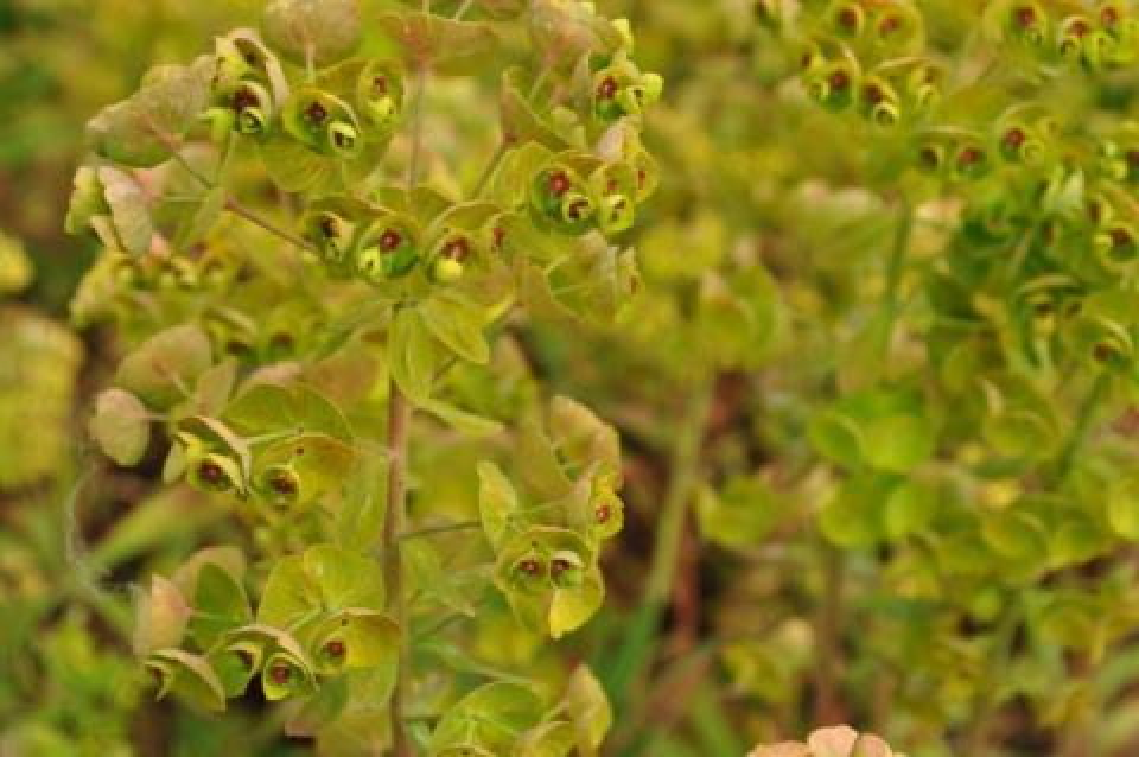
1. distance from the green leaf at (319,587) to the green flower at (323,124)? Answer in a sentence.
The green leaf at (319,587) and the green flower at (323,124) sit about 5.0 centimetres from each other.
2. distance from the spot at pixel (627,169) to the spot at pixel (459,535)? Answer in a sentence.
The spot at pixel (627,169) and the spot at pixel (459,535) sit about 6.1 centimetres from each other.
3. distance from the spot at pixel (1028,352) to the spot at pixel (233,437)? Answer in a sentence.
The spot at pixel (1028,352) and the spot at pixel (233,437) sit about 11.4 centimetres from each other.
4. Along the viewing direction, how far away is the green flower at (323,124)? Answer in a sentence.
The camera is separated from the green flower at (323,124) by 30.4 centimetres.
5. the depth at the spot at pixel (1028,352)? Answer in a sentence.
The range from the camera to the spot at pixel (1028,352) is 37.2 centimetres.
